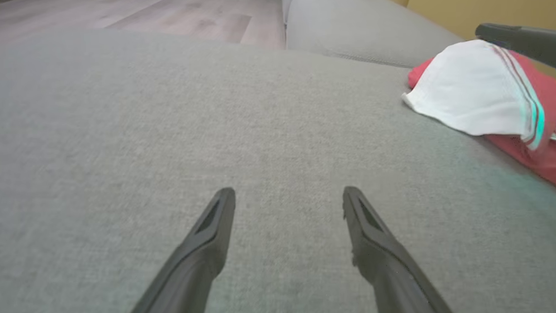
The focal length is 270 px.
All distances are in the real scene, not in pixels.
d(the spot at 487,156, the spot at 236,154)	21.6 centimeters
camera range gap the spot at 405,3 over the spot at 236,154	132.5 centimeters
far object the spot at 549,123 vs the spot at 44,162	the spot at 549,123
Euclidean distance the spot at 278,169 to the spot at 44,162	14.6 centimeters
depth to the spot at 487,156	22.9 centimeters
